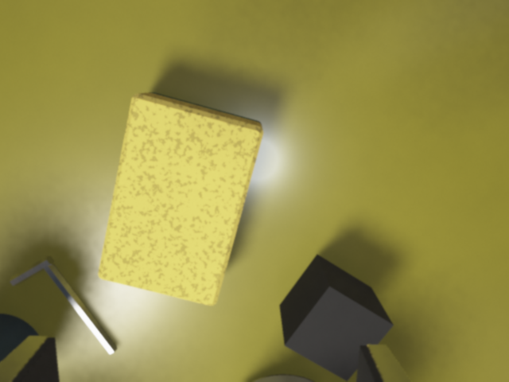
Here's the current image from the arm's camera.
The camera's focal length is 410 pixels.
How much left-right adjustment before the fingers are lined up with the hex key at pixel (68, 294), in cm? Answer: left: 9.1
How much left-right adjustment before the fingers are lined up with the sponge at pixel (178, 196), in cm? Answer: left: 2.3
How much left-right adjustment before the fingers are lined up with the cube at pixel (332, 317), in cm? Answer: right: 5.0
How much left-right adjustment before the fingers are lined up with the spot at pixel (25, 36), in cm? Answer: left: 9.9
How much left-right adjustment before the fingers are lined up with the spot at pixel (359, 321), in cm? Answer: right: 6.3
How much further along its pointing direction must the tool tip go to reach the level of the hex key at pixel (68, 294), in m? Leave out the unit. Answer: 0.117
